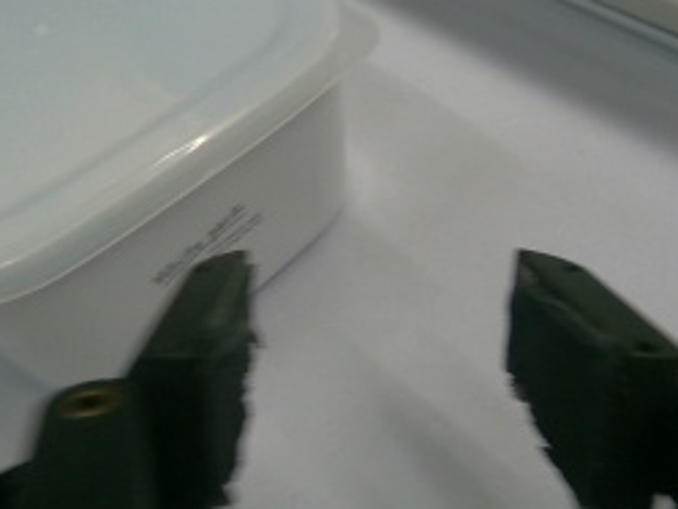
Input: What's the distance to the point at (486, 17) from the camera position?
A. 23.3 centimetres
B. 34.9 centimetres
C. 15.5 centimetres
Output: A.
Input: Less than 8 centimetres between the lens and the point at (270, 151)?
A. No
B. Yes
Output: A.
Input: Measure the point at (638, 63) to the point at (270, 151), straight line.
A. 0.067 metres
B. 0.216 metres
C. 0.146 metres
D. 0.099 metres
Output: C.
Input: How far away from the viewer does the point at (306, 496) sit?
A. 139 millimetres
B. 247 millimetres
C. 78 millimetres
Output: A.
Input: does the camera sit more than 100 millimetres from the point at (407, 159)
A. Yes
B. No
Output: A.
